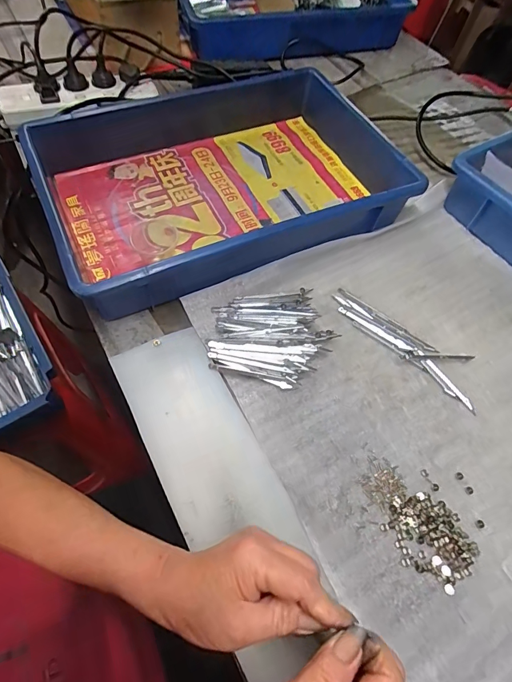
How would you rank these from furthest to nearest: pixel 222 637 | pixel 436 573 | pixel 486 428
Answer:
pixel 486 428, pixel 436 573, pixel 222 637

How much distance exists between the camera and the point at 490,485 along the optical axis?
0.364 meters

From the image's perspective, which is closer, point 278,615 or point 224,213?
point 278,615

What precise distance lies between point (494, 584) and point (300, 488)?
0.576ft

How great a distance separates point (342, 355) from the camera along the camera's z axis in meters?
0.423

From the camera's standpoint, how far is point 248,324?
1.384ft

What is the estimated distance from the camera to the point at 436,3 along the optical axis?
4.929ft

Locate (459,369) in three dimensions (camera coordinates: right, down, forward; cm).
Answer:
(22.3, 3.1, 42.5)

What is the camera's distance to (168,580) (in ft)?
0.796

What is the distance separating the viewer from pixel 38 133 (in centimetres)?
49.1

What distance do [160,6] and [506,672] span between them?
0.880 m

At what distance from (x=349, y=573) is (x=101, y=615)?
19.3 centimetres

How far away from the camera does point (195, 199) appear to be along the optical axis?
0.520 metres

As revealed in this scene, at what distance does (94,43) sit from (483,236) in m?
0.637

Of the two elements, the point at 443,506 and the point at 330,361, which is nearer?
the point at 443,506

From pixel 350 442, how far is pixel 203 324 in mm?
198

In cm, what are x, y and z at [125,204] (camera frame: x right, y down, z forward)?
(-17.1, -17.9, 50.7)

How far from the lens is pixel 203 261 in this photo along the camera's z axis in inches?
15.65

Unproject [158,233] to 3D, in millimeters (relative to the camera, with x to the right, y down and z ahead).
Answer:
(-123, -135, 486)

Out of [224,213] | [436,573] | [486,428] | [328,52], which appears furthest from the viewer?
[328,52]

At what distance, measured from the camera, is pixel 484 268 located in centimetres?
49.0

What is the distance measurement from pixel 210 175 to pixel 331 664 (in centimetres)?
54.2

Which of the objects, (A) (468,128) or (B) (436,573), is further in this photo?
(A) (468,128)
